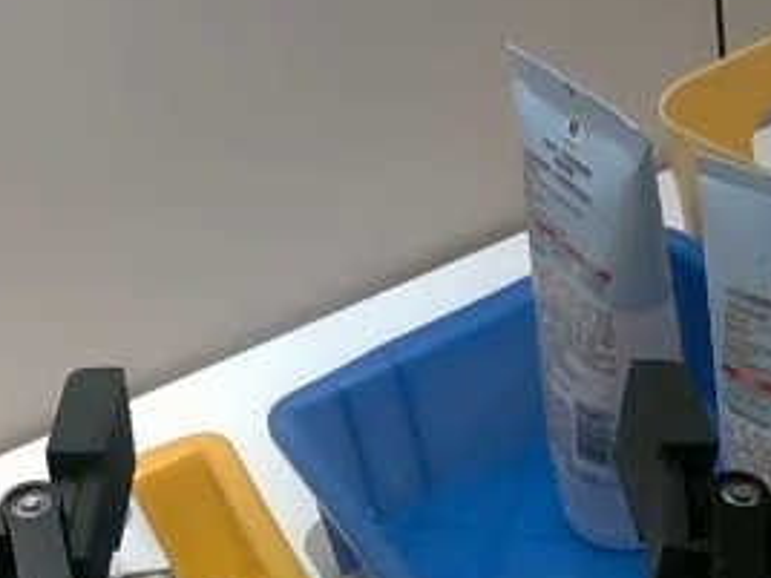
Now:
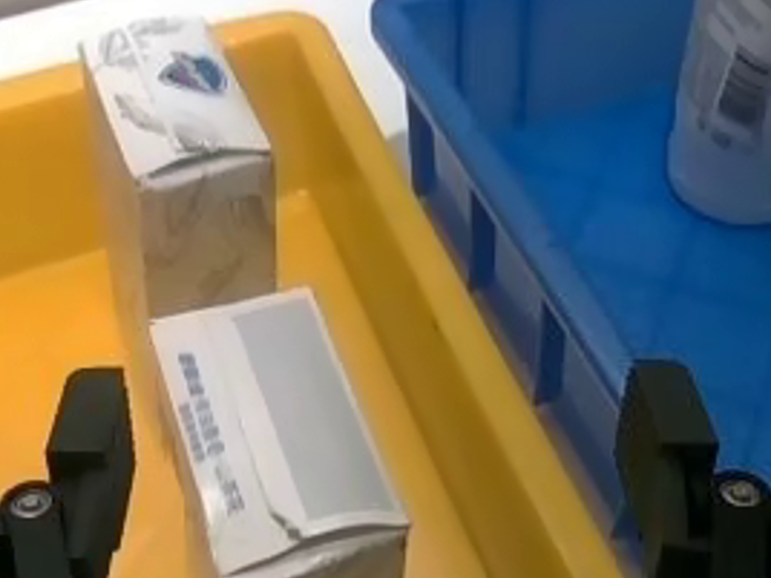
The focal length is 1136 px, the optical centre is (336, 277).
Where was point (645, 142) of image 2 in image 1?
[541, 488]
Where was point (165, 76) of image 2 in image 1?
hidden
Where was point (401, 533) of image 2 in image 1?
out of view
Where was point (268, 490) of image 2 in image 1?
out of view
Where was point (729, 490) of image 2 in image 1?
on the gripper
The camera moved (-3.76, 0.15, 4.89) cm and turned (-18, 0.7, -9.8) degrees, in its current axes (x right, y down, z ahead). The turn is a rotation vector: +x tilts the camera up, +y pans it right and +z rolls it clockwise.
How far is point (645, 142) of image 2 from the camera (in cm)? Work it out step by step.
Same point in image 1: (541, 488)
Lens distortion: small
With the camera's turn undone = (541, 488) rotated by (18, -0.7, 9.8) degrees = (516, 160)
Parallax in x = 516 - 645 = -129 px
Pixels from centre = 516 - 336 = 180 px
Depth = (focal length * move right - pixels from centre * move ahead) / parallax = (1136 * (-3.76) - 180 * 4.89) / (-129) = (-4271.36 - 880.2) / (-129) = -5151.56 / (-129) = 39.9 cm
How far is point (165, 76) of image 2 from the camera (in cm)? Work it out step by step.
Same point in image 1: hidden, so can't triangulate
Depth ≈ 27.9 cm
